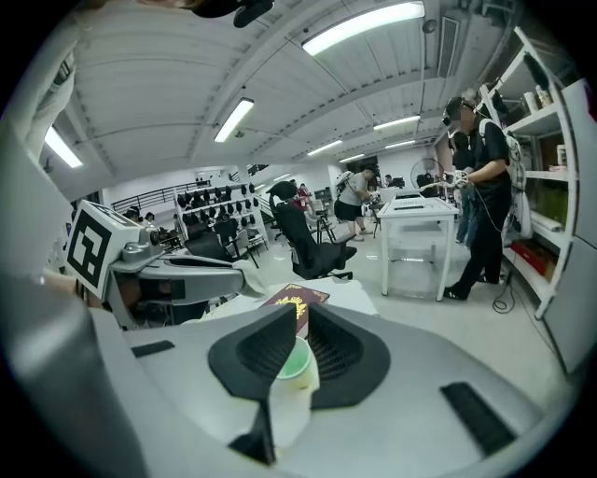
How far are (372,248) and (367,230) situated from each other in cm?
89.8

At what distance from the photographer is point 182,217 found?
2.368m

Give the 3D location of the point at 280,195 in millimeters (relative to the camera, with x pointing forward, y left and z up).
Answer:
(1024, 172, 296)

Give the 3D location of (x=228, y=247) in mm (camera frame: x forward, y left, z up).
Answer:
(2014, 1162, -198)

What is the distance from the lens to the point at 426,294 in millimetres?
1032

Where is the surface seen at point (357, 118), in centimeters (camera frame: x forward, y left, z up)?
(295.3, -144.0, 310.1)

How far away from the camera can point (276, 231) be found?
4.971m

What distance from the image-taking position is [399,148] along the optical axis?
4.075 m

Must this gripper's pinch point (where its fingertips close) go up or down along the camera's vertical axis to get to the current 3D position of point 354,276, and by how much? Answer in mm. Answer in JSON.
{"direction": "down", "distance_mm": 473}

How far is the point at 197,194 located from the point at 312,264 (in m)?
3.043

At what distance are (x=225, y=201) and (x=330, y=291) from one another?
11.821 feet

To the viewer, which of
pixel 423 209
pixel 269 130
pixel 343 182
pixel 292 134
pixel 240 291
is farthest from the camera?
pixel 292 134

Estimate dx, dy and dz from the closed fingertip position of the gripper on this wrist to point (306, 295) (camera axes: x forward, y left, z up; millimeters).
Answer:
(251, -15, -108)

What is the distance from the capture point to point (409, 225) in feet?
3.895

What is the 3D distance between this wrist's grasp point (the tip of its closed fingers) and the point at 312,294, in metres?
0.269

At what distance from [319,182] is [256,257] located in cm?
334.6

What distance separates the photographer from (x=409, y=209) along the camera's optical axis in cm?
94.6

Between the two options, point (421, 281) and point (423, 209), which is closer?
point (423, 209)

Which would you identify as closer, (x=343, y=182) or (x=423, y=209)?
(x=423, y=209)

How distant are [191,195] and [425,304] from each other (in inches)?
161.72

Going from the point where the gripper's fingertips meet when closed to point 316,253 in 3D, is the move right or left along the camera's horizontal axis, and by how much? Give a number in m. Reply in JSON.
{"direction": "right", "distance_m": 0.112}

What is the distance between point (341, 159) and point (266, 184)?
315.1cm

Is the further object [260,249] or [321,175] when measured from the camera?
[321,175]

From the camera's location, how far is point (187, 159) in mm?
2787

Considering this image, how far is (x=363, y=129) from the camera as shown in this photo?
3582mm

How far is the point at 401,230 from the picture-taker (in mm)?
1139

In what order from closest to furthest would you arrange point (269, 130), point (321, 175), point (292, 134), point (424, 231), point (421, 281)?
point (424, 231)
point (421, 281)
point (269, 130)
point (292, 134)
point (321, 175)
